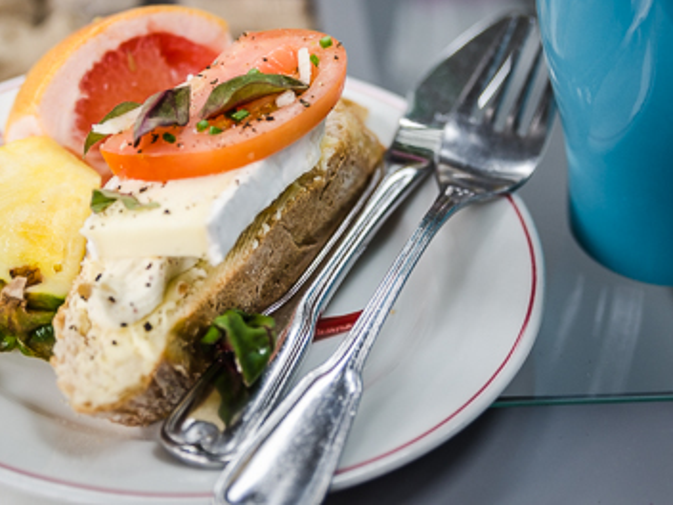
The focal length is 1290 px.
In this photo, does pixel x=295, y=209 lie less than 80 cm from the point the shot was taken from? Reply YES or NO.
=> YES
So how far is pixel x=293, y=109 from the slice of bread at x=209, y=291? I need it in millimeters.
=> I get 50 mm.
